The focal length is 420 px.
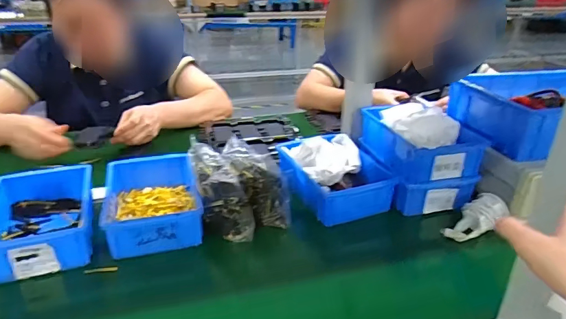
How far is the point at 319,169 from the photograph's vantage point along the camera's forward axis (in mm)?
742

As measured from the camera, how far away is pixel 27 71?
1051 millimetres

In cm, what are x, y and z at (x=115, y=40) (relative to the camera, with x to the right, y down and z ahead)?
(-41.4, -29.4, 104.2)

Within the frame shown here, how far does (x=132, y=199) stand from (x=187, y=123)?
0.34 m

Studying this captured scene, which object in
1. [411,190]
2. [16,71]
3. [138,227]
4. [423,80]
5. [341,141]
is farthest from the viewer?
[423,80]

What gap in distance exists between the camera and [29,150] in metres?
0.78

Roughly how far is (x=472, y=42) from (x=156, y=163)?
908 millimetres

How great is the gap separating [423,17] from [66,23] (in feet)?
2.94

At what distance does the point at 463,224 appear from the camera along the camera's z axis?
65.7 centimetres

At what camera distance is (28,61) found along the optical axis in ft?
3.48

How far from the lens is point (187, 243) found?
60.8 cm

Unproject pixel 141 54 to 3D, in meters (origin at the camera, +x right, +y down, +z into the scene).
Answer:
(-0.365, -0.269, 1.085)

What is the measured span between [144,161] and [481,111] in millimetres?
593

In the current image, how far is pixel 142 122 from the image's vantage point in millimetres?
889

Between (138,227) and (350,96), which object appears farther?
(350,96)

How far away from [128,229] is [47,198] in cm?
22.6

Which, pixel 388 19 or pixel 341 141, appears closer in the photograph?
pixel 341 141

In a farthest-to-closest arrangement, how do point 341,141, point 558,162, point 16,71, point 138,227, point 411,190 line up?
1. point 16,71
2. point 341,141
3. point 411,190
4. point 138,227
5. point 558,162

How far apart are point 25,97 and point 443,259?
1011 mm

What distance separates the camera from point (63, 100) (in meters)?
1.06

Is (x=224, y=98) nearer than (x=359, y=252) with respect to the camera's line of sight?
No

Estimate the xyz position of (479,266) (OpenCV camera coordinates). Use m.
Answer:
(0.303, 0.165, 0.652)

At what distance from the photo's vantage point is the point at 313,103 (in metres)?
1.18
